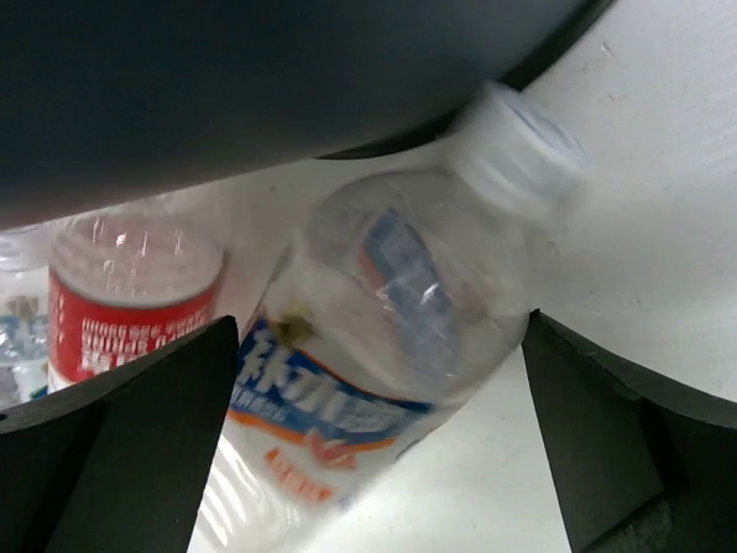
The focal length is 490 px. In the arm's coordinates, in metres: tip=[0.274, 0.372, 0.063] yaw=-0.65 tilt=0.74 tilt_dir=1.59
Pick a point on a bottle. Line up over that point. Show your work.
Bottle: at (393, 306)
Going straight down, the gripper lands at: (381, 322)
Gap right in the picture ≈ 0.014 m
Gap up in the picture ≈ 0.016 m
Picture right, in the arm's axes = (cos(yaw), sin(yaw)) = (cos(-0.65), sin(-0.65)) = (0.796, -0.605)
Picture up, in the arm's axes = (-sin(yaw), cos(yaw)) = (0.605, 0.796)
Move = gap right · picture right + gap up · picture up = 0.014 · (0.796, -0.605) + 0.016 · (0.605, 0.796) = (0.021, 0.004) m
Target = tip + move = (0.274, 0.372) + (0.021, 0.004) = (0.295, 0.376) m
Length of the move = √(0.021² + 0.004²) = 0.021 m
Lined up already (within 0.02 m)? 0.021 ≥ 0.02, so no
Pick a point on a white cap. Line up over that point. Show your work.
White cap: at (517, 160)
Going straight down, the gripper lands at: (381, 322)
Gap right in the picture ≈ 0.033 m
Gap up in the picture ≈ 0.049 m
Picture right, in the arm's axes = (cos(yaw), sin(yaw)) = (cos(-0.65), sin(-0.65)) = (0.796, -0.605)
Picture up, in the arm's axes = (-sin(yaw), cos(yaw)) = (0.605, 0.796)
Move = gap right · picture right + gap up · picture up = 0.033 · (0.796, -0.605) + 0.049 · (0.605, 0.796) = (0.056, 0.019) m
Target = tip + move = (0.274, 0.372) + (0.056, 0.019) = (0.330, 0.391) m
Length of the move = √(0.056² + 0.019²) = 0.059 m
Lined up already (within 0.02 m)? 0.059 ≥ 0.02, so no
